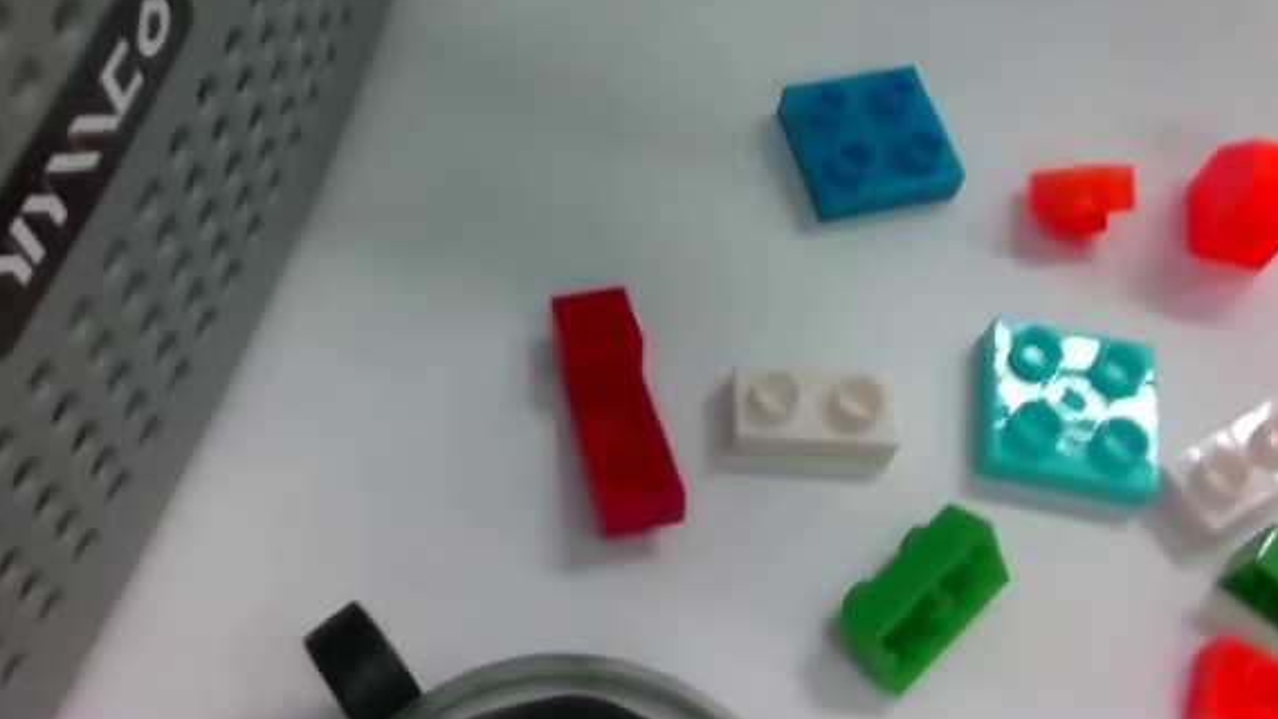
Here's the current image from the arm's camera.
- The white two-stud block at (802, 416) length? (Unit: cm) A rough figure will do. Don't use digits.
- Three centimetres
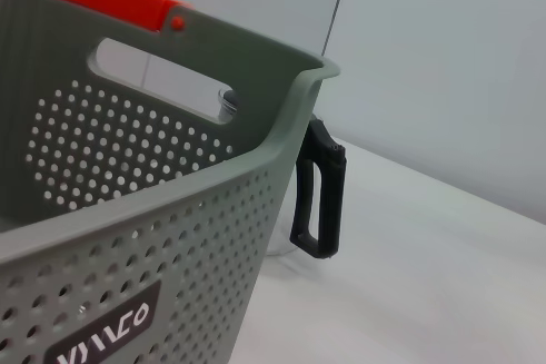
- The black handle length? (Unit: cm) A rough figure will do. Don't use digits.
- Eleven centimetres
